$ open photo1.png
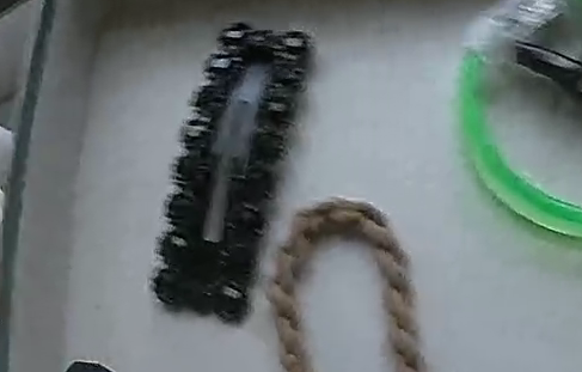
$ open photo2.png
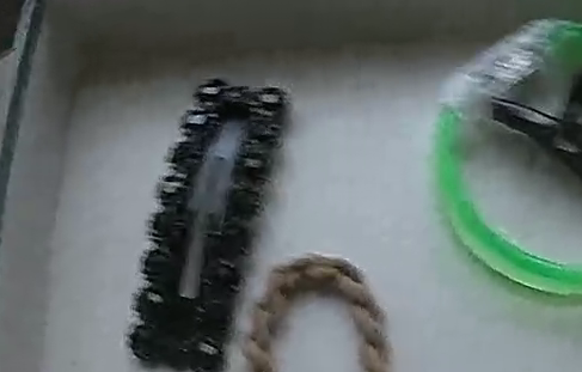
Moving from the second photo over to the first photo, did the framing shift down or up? Down.
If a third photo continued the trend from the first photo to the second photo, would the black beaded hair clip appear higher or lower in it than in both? Lower.
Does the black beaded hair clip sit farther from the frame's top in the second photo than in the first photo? Yes.
